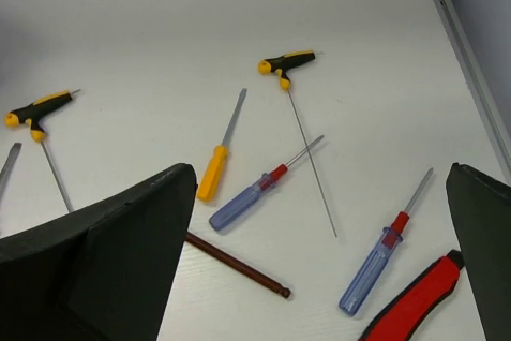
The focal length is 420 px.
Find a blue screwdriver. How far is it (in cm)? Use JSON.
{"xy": [242, 202], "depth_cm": 45.4}
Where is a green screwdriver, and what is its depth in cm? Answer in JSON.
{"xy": [14, 148], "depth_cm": 49.0}
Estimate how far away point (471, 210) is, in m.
0.12
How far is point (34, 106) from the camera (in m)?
0.51
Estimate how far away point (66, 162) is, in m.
0.48
